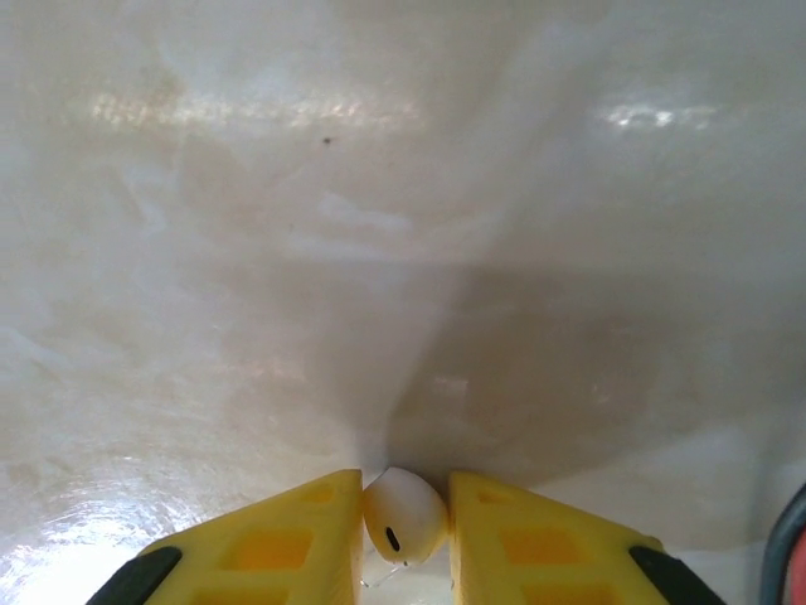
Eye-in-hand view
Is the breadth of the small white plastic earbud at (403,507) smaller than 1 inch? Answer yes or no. Yes
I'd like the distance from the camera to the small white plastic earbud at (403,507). 8.4 centimetres
